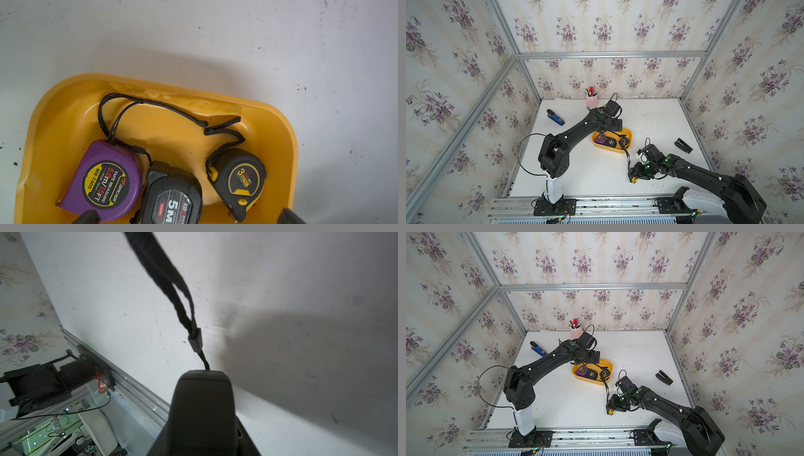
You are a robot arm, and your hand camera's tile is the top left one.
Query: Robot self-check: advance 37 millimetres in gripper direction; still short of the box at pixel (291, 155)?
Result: Yes
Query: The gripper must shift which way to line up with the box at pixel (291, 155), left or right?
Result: Right
